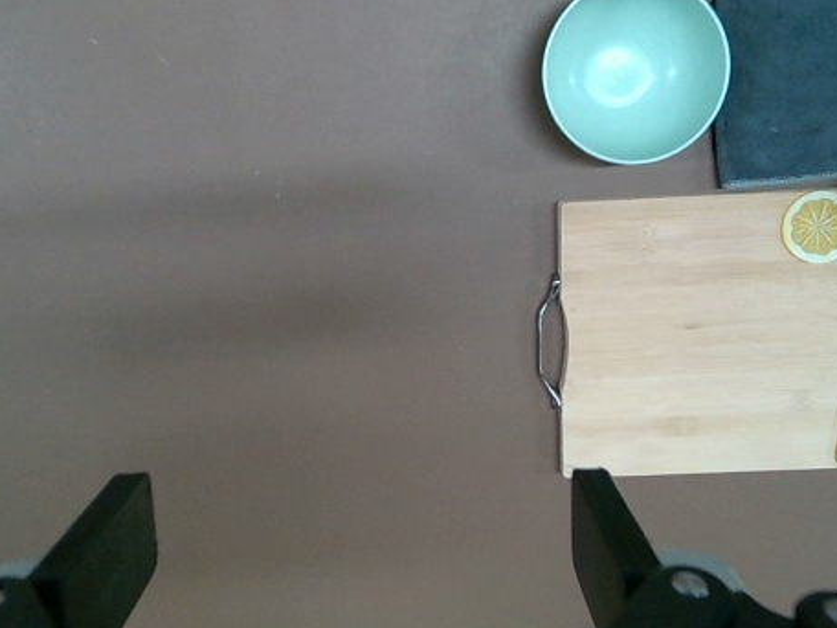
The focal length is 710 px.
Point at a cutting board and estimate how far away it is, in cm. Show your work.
Location: (711, 344)
Edges: (759, 193), (769, 468)
Span in pixels = √((769 − 759)² + (468 − 193)²) = 275 px
True span ≈ 23.5 cm
Distance from the camera = focal length × true span ÷ span in pixels = 710 × 23.5 ÷ 275 = 60.7 cm
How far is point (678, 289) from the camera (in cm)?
57.1
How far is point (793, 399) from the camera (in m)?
0.585
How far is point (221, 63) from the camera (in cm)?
55.7
